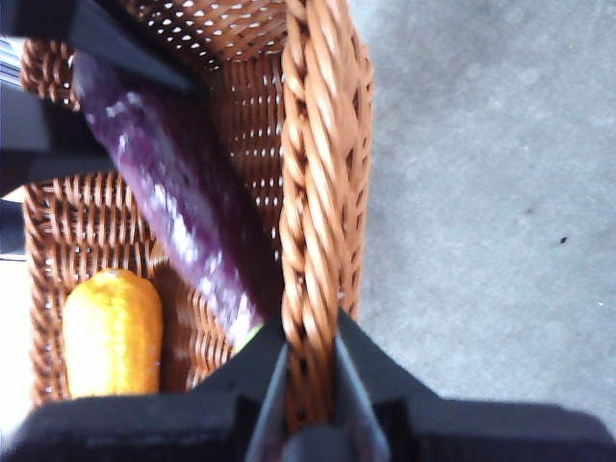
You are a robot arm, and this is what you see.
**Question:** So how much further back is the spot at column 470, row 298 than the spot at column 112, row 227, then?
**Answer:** 4 cm farther.

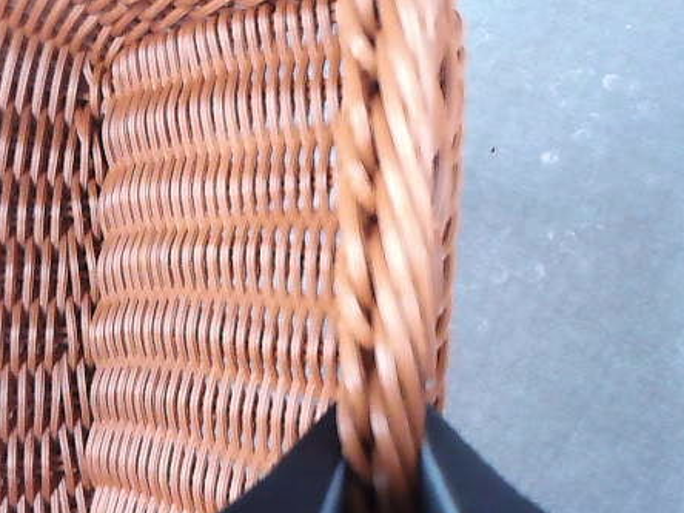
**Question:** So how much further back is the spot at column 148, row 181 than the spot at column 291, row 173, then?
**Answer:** 4 cm farther.

